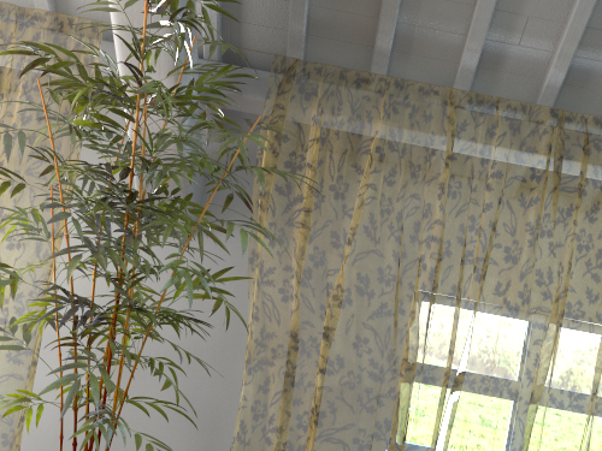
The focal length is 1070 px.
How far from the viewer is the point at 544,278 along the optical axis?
10743mm

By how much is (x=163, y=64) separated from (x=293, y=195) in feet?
23.4

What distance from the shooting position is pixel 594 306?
10.4m

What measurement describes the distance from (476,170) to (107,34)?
21.0 feet

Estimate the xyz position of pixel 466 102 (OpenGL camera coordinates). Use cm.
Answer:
(176, 131, -1134)

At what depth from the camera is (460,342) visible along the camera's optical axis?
35.4ft

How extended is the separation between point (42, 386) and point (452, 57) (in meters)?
2.90

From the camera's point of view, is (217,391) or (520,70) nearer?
(520,70)

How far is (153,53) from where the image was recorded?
4.78 m

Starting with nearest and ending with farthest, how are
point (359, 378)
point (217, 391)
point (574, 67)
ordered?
point (574, 67)
point (217, 391)
point (359, 378)

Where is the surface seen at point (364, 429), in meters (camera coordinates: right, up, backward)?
(0.65, -2.10, -10.85)

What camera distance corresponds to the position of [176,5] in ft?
13.8

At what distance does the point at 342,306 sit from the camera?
11225mm

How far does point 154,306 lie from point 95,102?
0.82 metres

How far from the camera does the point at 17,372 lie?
12.4 m

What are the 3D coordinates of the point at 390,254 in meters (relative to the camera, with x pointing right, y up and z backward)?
(0.95, -0.31, -11.30)

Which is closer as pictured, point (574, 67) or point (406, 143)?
point (574, 67)

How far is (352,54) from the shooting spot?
5.40m

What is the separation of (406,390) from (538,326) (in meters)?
10.5

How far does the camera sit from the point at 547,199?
11.1 meters

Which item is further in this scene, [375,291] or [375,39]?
[375,291]

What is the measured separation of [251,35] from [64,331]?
1996mm

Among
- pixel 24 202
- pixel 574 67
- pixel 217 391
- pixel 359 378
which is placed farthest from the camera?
pixel 24 202
